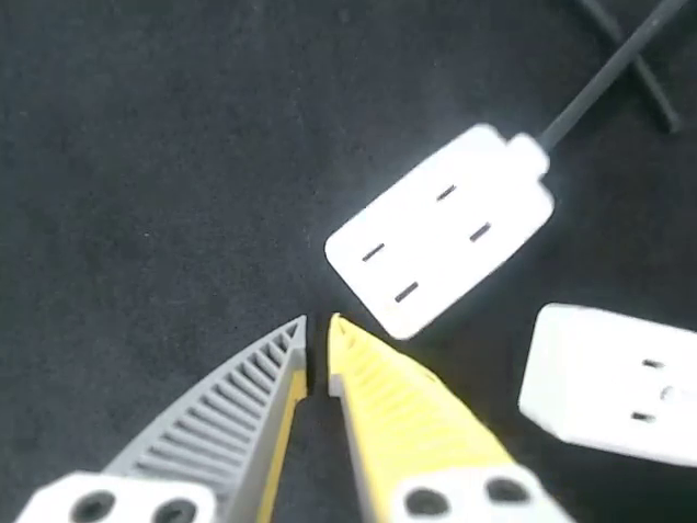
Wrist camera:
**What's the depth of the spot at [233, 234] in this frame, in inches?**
About 5.3 inches.

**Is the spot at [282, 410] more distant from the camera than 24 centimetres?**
No.

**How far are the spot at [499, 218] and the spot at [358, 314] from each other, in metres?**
About 0.045 metres.

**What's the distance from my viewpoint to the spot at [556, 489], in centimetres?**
About 13.5 centimetres.

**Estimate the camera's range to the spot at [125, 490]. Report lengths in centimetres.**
About 6.9 centimetres.

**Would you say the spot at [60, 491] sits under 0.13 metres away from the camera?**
Yes.

